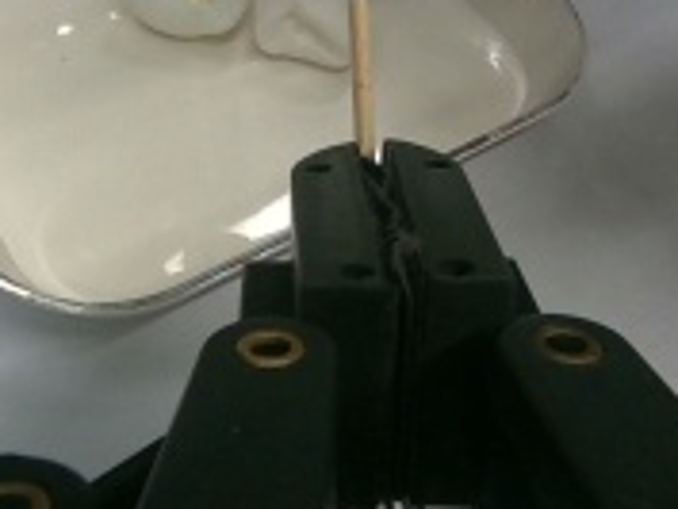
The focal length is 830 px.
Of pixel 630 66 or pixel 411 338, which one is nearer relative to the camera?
pixel 411 338

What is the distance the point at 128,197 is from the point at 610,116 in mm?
123

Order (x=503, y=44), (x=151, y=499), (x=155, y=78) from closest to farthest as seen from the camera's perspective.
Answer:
(x=151, y=499) → (x=155, y=78) → (x=503, y=44)

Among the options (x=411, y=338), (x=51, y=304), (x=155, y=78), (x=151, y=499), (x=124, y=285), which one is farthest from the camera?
(x=155, y=78)

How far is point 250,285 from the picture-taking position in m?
0.089

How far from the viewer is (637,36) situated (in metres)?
0.231

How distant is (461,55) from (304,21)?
42mm

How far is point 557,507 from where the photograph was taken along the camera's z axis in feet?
0.209

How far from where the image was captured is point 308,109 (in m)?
0.193

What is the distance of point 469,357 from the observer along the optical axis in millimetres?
80

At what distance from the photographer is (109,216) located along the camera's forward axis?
16.9cm

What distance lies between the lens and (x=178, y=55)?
7.64 inches

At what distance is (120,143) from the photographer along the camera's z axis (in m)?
0.179

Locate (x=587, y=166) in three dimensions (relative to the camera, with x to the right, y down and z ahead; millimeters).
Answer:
(60, -22, 204)

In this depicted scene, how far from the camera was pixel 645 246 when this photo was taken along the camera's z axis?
0.639 feet

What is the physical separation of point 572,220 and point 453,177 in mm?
106

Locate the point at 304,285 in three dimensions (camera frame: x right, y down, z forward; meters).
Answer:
(-0.003, 0.003, 0.079)

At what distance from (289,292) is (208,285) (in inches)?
2.64

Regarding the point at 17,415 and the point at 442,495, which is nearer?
the point at 442,495

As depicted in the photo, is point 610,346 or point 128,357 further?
point 128,357

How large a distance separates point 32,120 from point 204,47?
1.78 inches

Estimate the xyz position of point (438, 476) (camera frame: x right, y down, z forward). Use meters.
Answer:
(0.009, 0.021, 0.083)
